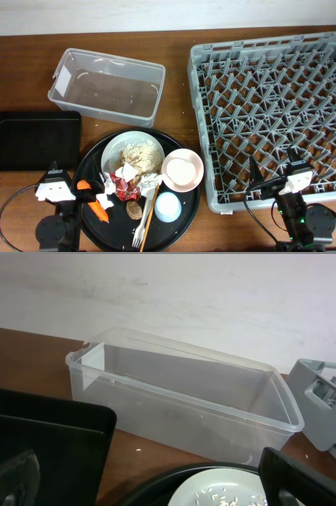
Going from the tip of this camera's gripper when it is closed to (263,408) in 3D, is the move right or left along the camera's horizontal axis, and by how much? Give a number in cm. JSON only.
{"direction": "right", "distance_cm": 16.5}

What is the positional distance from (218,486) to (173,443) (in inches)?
3.32

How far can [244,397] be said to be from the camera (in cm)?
45.3

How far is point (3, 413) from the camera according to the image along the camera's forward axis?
30.7 cm

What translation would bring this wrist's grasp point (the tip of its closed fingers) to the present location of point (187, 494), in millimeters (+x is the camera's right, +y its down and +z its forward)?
(29, 92, 156)

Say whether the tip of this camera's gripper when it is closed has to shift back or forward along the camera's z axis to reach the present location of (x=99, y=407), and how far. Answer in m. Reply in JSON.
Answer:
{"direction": "forward", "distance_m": 0.207}

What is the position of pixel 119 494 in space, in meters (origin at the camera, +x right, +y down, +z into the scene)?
(-0.056, 0.130, 0.254)

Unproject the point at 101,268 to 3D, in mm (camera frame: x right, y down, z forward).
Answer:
(-155, -256, 513)

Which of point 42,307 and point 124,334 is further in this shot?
point 42,307

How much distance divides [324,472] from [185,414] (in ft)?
0.780

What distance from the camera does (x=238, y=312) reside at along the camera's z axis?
1.915ft

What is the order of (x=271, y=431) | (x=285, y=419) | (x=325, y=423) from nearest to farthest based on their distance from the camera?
(x=271, y=431) → (x=285, y=419) → (x=325, y=423)

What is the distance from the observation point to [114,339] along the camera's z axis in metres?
0.460

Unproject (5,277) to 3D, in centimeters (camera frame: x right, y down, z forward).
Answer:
(-38.5, -24.4, 50.7)

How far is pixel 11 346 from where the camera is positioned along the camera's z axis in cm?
49.3

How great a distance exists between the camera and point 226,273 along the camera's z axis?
1.762ft

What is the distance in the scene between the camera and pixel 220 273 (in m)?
0.537

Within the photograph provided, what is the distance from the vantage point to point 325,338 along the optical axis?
2.080ft

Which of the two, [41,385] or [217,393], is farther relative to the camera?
[217,393]

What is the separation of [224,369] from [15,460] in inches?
15.78

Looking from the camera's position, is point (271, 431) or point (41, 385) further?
point (41, 385)

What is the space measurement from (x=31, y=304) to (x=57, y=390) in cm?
29.6

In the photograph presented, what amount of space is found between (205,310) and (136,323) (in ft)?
0.581

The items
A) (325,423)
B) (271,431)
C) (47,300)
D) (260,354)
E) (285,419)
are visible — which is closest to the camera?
(271,431)

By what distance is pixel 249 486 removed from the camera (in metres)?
0.285

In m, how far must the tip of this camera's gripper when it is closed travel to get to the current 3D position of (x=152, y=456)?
0.231

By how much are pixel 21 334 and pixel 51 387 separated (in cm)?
26.8
